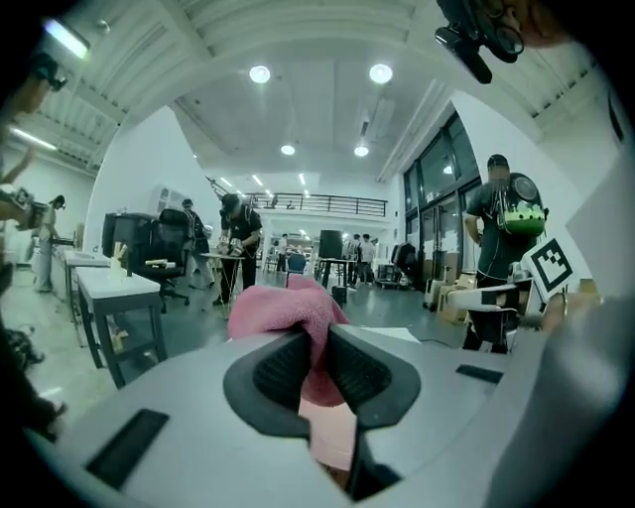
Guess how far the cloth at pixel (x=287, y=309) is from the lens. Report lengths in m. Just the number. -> 0.095
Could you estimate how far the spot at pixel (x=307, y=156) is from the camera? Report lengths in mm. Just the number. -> 5104
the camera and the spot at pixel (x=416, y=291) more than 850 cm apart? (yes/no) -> No
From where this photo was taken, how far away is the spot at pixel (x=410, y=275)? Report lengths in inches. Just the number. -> 156.0
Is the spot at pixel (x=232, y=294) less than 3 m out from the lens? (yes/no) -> Yes
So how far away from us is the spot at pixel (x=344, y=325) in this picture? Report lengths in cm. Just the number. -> 9.5
